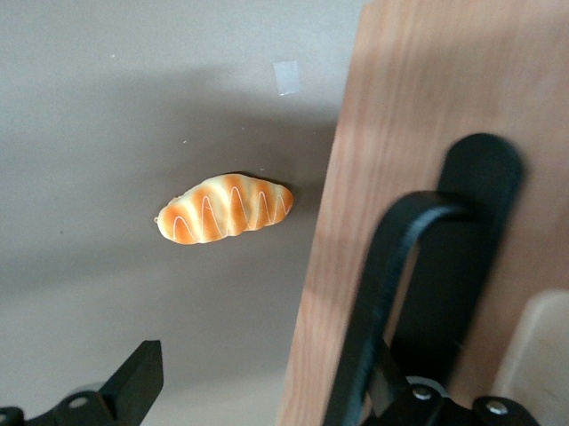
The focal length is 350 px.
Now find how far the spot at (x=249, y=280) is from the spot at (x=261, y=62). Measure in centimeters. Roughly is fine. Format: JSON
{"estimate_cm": 23}
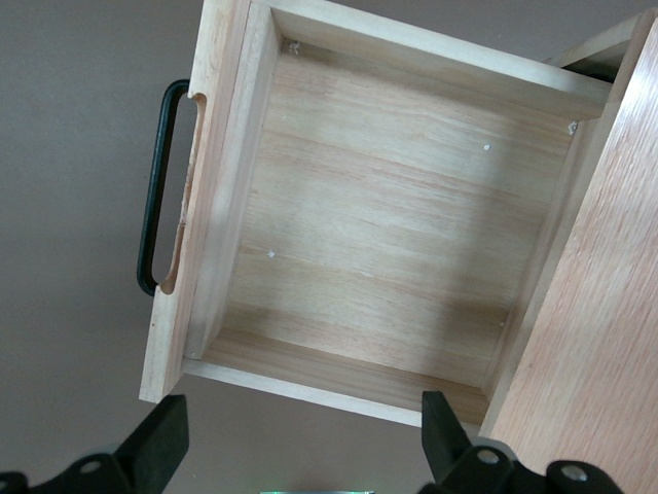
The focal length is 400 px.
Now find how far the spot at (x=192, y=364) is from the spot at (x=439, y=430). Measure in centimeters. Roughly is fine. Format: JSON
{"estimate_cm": 24}
